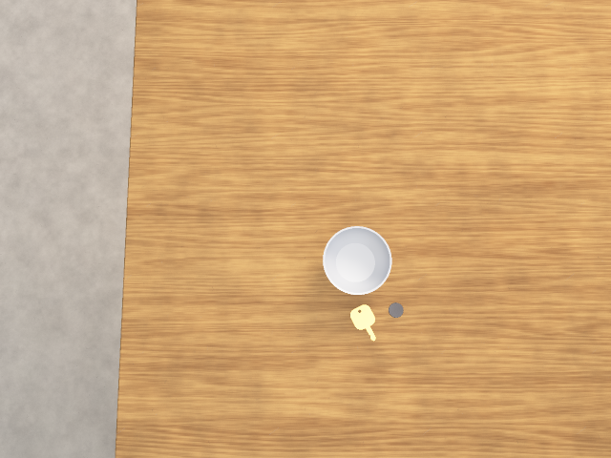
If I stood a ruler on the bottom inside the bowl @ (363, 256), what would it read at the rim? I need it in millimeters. Approximately 28 mm.
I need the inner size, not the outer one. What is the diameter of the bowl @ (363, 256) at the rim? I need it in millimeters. Approximately 82 mm.
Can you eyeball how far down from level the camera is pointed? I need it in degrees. Approximately 81 deg.
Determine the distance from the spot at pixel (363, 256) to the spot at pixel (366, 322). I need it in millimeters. Approximately 84 mm.
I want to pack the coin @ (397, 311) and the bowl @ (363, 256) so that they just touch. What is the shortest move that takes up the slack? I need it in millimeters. Approximately 36 mm.
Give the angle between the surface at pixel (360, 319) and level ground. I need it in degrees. Approximately 0 deg.
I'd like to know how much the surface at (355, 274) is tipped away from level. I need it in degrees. Approximately 0 deg.
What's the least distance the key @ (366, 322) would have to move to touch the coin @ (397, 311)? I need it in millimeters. Approximately 20 mm.
